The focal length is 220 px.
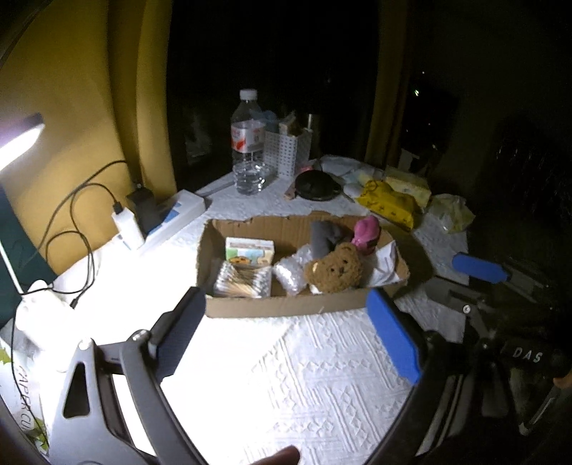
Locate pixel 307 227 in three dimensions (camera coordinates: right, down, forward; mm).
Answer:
(35, -5, 330)

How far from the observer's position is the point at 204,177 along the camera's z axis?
0.518 m

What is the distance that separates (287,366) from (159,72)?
1.394 ft

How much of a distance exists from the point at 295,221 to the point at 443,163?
2.034 metres

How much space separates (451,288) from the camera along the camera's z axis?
112 mm

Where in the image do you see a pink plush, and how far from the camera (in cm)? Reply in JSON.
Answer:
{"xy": [366, 231], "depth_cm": 30.1}

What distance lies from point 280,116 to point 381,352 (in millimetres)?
550

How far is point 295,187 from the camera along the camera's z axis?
46.8cm

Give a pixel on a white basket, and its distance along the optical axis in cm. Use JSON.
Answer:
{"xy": [286, 150], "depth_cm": 49.1}

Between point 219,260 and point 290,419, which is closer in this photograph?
point 290,419

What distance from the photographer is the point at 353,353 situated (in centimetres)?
23.6

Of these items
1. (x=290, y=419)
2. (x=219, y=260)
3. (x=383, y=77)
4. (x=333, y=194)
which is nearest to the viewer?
(x=290, y=419)

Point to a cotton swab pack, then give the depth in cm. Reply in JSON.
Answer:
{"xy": [243, 283], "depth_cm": 26.3}

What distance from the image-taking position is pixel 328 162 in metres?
0.568

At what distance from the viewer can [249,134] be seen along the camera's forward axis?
380 millimetres

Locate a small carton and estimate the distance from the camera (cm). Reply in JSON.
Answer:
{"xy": [249, 252], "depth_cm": 29.2}

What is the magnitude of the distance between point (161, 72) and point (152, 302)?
13.07 inches

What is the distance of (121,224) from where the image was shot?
265mm

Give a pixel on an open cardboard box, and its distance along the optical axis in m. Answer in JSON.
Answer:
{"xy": [286, 308], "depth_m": 0.243}

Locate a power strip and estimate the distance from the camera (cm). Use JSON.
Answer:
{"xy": [168, 218], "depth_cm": 35.6}

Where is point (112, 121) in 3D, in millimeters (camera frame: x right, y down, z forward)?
(-238, -151, 205)

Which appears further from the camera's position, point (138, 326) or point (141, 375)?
point (138, 326)

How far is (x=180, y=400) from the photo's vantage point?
0.551ft
